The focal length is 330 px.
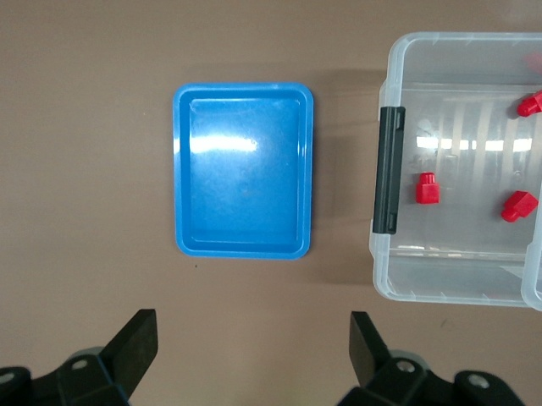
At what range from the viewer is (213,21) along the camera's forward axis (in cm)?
61.6

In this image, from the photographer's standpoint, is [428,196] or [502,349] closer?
[428,196]

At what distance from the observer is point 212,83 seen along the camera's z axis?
0.610 m

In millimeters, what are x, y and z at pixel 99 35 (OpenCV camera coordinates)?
(-339, -335, 634)

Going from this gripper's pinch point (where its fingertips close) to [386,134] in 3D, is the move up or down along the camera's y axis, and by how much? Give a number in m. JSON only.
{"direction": "up", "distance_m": 0.159}

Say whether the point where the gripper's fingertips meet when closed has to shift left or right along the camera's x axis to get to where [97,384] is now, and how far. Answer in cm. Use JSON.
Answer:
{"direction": "left", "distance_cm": 4.2}

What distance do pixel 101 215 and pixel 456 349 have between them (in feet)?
2.584

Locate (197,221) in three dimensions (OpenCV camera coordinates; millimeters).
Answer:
(-155, 30, 671)

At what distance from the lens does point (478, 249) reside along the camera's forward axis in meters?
0.641

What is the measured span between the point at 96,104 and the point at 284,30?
1.304 ft

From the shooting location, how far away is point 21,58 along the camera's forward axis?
650 millimetres

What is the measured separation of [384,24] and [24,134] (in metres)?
0.742

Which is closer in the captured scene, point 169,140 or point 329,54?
point 329,54

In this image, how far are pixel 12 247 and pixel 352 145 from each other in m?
0.752

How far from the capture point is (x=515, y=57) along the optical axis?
0.483 m

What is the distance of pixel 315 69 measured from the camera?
2.018ft

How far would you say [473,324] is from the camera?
2.169 feet

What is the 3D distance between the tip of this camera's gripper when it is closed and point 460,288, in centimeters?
46.2

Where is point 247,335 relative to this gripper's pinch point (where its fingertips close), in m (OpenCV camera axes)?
(-0.045, 0.212, 0.533)

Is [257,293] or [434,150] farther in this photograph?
[257,293]

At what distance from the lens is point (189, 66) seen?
63.0 cm

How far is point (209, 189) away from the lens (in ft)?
2.165

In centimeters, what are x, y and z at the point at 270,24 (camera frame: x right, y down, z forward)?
(-0.6, -34.2, 61.0)

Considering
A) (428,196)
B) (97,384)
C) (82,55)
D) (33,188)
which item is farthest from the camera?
(33,188)

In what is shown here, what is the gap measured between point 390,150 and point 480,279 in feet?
0.999

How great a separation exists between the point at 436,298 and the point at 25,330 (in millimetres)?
847

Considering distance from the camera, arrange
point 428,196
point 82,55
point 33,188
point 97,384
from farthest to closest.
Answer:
point 33,188
point 82,55
point 428,196
point 97,384
